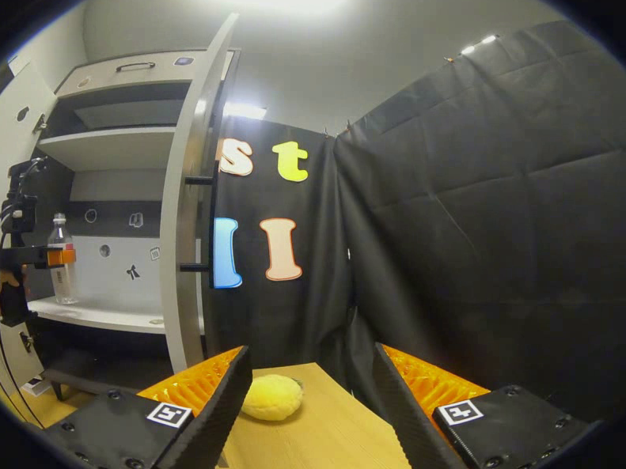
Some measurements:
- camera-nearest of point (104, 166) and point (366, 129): point (104, 166)
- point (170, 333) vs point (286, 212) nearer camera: point (170, 333)
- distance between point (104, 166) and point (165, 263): 0.715 metres
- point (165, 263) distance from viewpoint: 0.200 metres
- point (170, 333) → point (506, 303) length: 0.763 metres
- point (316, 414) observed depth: 0.573 metres
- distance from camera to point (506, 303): 0.531 metres
